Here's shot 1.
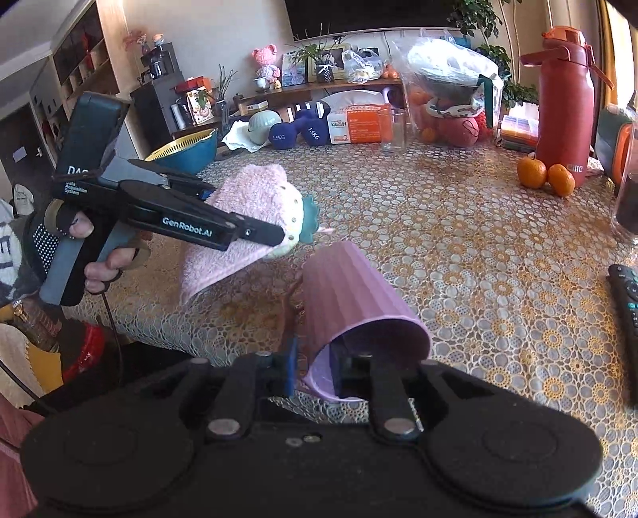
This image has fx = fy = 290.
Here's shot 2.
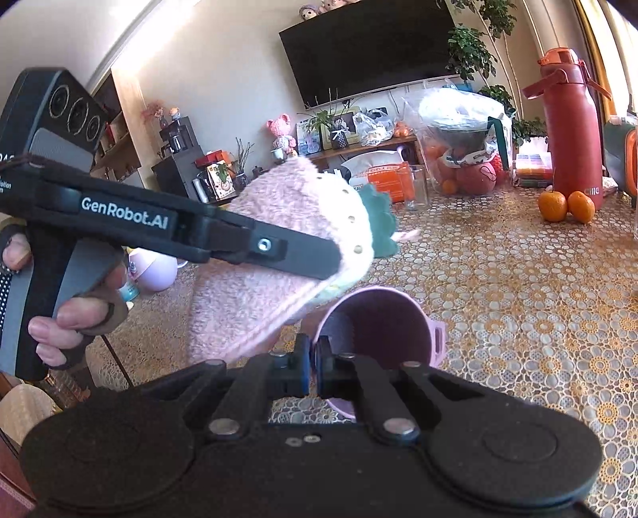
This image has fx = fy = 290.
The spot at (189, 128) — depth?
2.50 meters or so.
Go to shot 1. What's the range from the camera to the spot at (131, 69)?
2.16 meters or so.
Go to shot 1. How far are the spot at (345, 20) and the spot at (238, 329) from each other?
Around 2.04 meters.
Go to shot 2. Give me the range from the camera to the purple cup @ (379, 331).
Looks like 0.16 meters.
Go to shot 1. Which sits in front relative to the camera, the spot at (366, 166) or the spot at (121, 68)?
the spot at (366, 166)
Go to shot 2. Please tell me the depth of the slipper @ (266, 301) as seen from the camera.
The camera is 0.13 meters from the slipper @ (266, 301).
